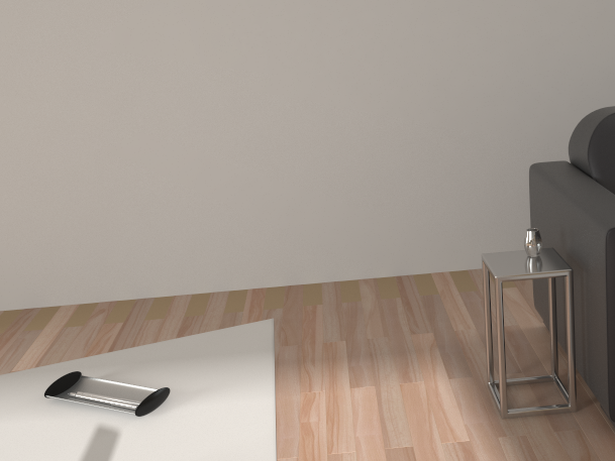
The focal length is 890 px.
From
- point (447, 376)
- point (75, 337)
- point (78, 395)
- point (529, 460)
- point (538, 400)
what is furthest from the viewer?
point (75, 337)

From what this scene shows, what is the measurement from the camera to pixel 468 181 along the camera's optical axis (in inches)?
160

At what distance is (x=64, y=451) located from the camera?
1448 millimetres

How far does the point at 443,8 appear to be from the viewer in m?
3.83

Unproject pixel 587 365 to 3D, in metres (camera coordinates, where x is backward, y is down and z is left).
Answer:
(-2.77, 0.42, -0.87)

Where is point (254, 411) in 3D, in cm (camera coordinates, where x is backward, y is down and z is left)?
(-151, 30, 8)

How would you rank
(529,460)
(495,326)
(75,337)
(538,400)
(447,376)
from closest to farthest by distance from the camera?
1. (529,460)
2. (538,400)
3. (447,376)
4. (495,326)
5. (75,337)

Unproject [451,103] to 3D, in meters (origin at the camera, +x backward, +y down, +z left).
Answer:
(-3.95, -0.57, -0.65)

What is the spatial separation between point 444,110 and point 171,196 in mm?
1298

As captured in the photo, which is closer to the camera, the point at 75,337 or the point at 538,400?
the point at 538,400

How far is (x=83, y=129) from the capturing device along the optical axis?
3995 millimetres

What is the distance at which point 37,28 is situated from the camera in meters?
3.87

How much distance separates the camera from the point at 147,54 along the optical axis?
3.90 metres

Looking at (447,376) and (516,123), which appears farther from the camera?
(516,123)

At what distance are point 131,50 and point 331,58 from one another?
875 millimetres

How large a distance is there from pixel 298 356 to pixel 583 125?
4.49 ft

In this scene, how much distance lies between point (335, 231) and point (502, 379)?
1.50 metres

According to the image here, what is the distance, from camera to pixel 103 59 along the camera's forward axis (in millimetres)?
3908

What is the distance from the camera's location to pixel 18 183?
406 cm

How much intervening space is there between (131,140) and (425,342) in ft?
5.24

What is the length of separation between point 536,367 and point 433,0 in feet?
5.48

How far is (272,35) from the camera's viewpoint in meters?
3.87

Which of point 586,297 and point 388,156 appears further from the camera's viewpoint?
point 388,156
